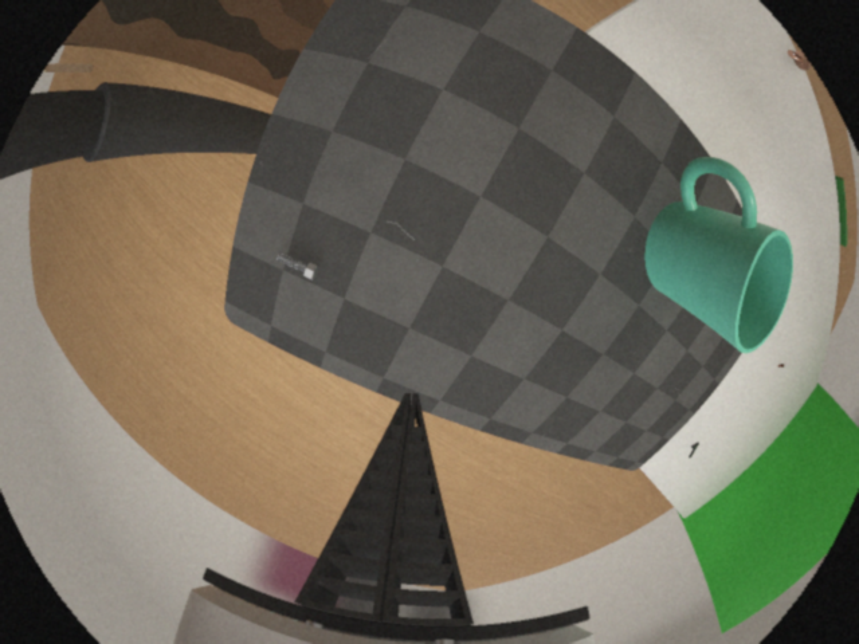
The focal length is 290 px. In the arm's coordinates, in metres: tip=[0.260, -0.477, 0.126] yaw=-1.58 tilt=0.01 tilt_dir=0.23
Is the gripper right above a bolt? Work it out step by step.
Bolt: pixel (306, 267)
Spot straight below the gripper: (418, 347)
Offset right in the image ≈ -0.074 m
Offset up in the image ≈ 0.060 m
Image right, in the arm's axes = (cos(yaw), sin(yaw)) = (cos(-1.58), sin(-1.58)) = (-0.009, -1.000)
Image up, in the arm's axes = (-sin(yaw), cos(yaw)) = (1.000, -0.009)
Move = offset right × image right + offset up × image up = -0.074 × (-0.009, -1.000) + 0.060 × (1.000, -0.009) = (0.061, 0.073) m
New position = tip + move = (0.260, -0.477) + (0.061, 0.073) = (0.321, -0.404) m
Length of the move = √(0.061² + 0.073²) = 0.095 m
Lined up (within 0.02 m)? 0.095 ≥ 0.02, so no
